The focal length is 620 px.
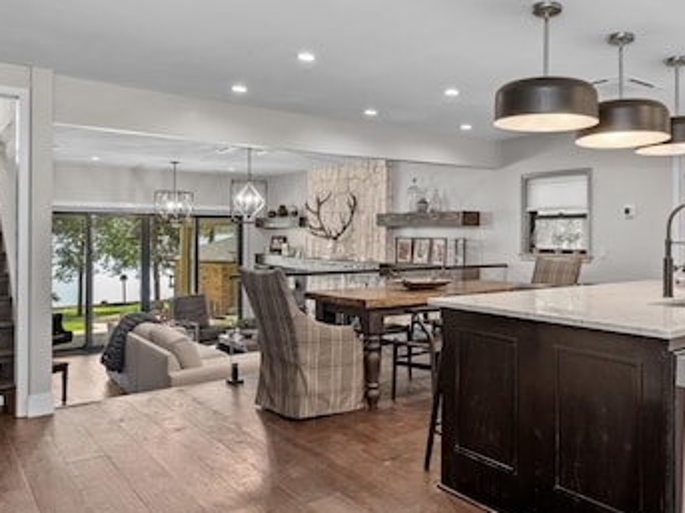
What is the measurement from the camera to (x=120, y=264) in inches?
429

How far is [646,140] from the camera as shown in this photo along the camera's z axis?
302 cm

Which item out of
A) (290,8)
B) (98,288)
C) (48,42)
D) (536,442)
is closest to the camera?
(536,442)

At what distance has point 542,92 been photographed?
2.52 m

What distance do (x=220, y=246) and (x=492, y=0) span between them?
9.47m

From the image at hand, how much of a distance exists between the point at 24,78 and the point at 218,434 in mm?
2857

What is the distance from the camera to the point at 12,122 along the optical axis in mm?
5724

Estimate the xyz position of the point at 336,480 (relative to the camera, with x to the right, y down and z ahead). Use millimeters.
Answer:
(-11, 1155, 3259)

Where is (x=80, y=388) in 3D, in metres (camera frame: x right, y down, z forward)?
(-2.85, 1.47, 7.49)

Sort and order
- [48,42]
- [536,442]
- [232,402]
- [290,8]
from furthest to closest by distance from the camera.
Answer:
[232,402] → [48,42] → [290,8] → [536,442]

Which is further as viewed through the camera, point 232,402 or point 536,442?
point 232,402

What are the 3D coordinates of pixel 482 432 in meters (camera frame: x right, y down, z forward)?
(0.65, 0.81, 2.80)

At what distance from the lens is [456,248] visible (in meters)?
8.16

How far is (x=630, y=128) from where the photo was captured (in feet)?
9.49

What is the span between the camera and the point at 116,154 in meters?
9.13

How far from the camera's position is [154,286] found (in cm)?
1113

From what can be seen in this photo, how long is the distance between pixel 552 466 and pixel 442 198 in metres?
6.22

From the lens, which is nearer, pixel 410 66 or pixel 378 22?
pixel 378 22

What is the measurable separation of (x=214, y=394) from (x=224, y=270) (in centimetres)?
694

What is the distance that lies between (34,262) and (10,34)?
160 centimetres

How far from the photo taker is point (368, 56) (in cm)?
409

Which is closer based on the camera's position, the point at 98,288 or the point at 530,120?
the point at 530,120

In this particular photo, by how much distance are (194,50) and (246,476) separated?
2.61 metres
